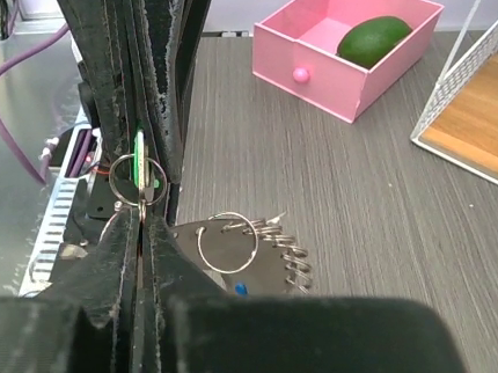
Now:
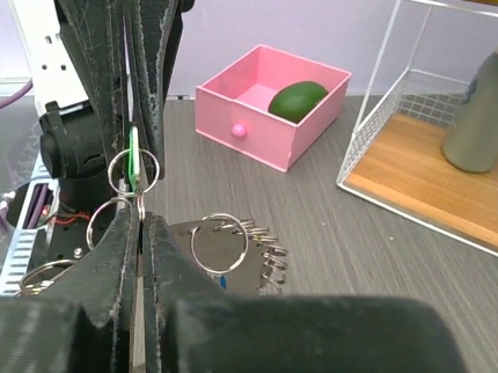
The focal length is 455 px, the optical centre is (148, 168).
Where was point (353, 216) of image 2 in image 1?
[427, 177]
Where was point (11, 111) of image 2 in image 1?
[57, 49]
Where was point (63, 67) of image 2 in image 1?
hidden
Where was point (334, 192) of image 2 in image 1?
[406, 149]
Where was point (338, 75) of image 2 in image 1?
[427, 9]
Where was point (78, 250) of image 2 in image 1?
[118, 203]
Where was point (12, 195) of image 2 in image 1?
[55, 141]
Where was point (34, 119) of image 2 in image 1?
[81, 59]
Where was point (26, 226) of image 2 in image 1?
[68, 174]
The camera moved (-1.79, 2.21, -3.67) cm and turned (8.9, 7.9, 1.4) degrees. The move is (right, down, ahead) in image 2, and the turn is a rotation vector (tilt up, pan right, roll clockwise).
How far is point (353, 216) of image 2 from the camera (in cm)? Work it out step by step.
Match in image 1: (427, 177)
Lens distortion: small
Without the rotation = (427, 177) rotated by (-8.9, -7.9, -1.4) degrees = (351, 240)
Shift in y = 240 - 216 = 24 px
Pixels from centre = 240 - 168 = 72 px
Depth = (focal length * move down - pixels from centre * move ahead) / shift = (455 * 2.21 - 72 * (-3.67)) / 24 = (1005.55 - (-264.24)) / 24 = 1269.79 / 24 = 52.9 cm
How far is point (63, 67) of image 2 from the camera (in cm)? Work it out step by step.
Match in image 1: hidden, so can't triangulate
Depth by eye: about 44.6 cm
